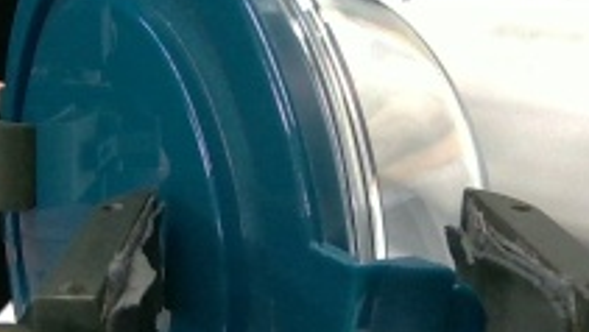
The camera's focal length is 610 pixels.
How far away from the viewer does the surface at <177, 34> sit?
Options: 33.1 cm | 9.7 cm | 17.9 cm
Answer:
9.7 cm
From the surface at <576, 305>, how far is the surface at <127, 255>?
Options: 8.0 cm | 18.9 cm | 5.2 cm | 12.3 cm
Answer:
5.2 cm
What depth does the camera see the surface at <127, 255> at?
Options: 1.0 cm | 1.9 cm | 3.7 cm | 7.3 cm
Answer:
7.3 cm
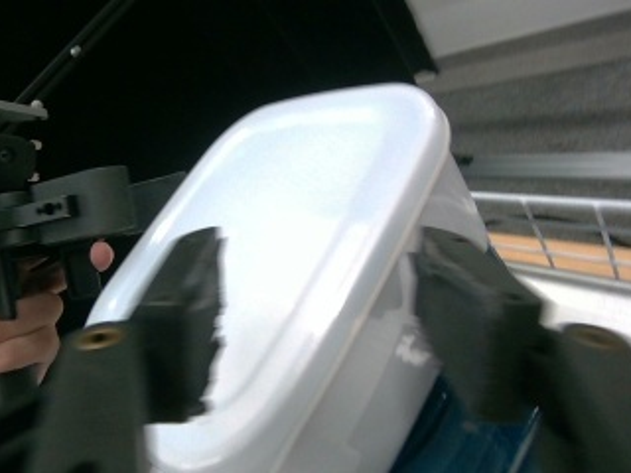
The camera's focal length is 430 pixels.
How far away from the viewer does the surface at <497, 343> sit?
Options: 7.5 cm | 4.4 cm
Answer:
7.5 cm
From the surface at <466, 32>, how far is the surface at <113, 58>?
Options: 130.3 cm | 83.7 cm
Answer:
130.3 cm
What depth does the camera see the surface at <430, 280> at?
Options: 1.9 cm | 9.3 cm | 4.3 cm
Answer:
9.3 cm
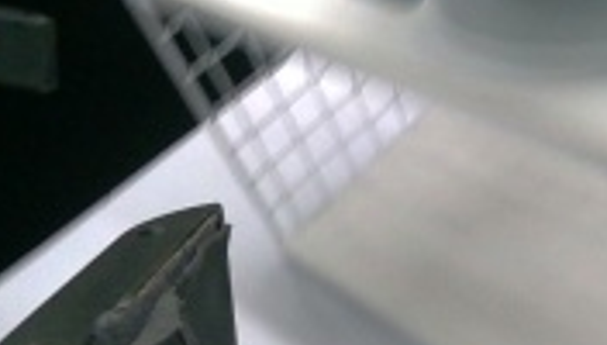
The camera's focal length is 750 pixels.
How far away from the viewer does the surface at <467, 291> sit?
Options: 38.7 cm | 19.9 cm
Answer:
38.7 cm
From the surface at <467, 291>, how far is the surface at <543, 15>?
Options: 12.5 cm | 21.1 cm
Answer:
21.1 cm
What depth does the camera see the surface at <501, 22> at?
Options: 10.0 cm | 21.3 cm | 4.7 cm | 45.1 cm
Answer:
21.3 cm
